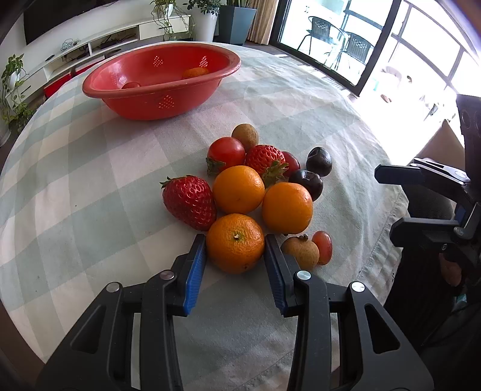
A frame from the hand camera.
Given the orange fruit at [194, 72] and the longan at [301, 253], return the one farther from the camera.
orange fruit

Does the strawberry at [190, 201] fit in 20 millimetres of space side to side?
no

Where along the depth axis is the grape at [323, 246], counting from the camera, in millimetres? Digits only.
122

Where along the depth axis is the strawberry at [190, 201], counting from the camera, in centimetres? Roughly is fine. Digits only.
12

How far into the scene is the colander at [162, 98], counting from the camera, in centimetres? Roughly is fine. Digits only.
14

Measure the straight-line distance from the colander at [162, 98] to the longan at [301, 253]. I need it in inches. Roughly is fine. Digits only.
7

